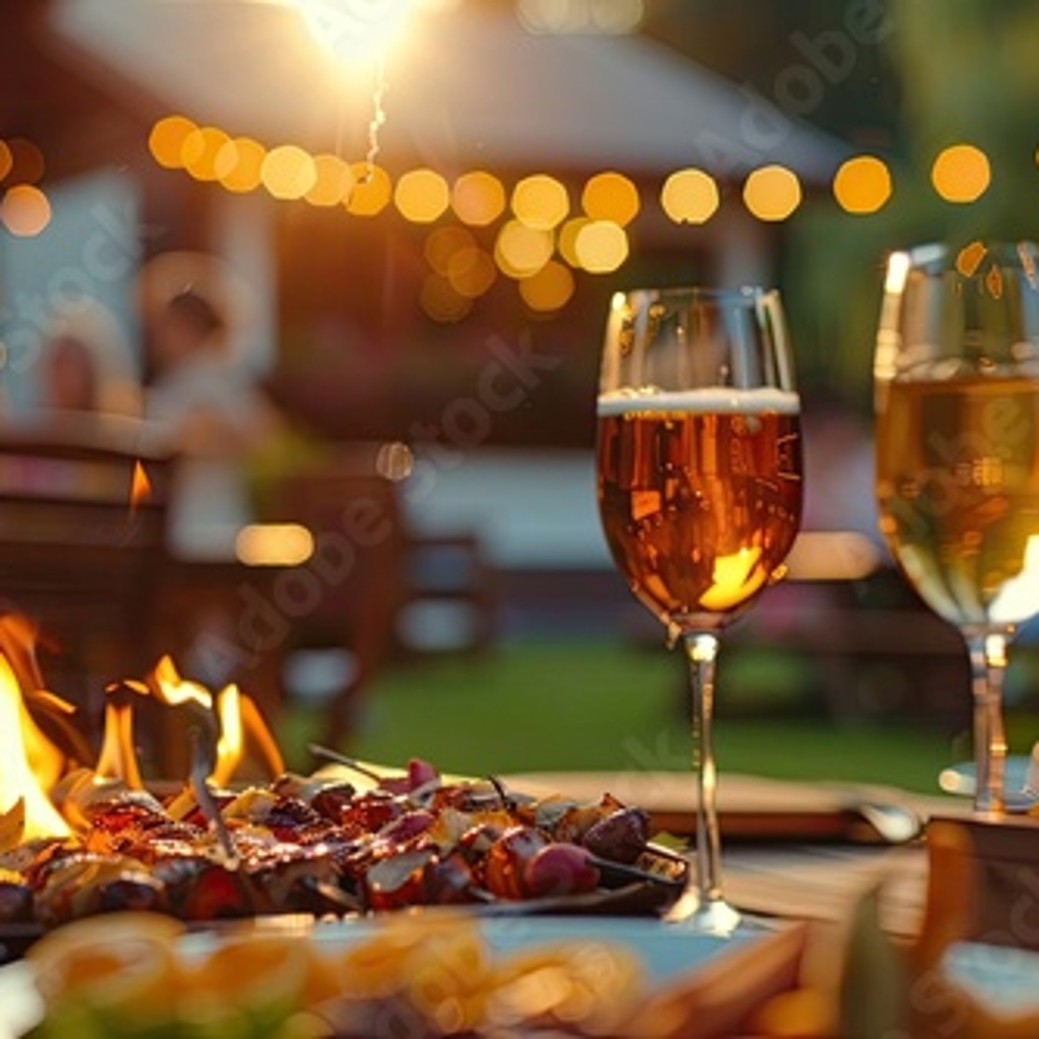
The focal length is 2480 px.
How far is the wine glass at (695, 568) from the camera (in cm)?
139.7
